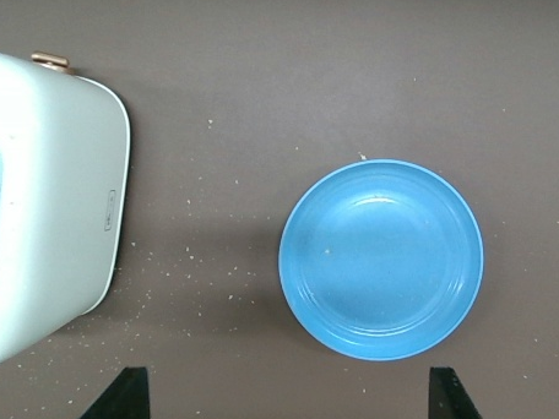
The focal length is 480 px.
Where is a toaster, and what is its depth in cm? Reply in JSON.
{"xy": [28, 137], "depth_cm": 30.9}
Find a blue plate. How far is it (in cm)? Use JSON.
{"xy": [380, 256], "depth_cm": 47.6}
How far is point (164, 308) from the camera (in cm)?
48.3
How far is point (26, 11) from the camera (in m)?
0.46
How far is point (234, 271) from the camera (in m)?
0.48
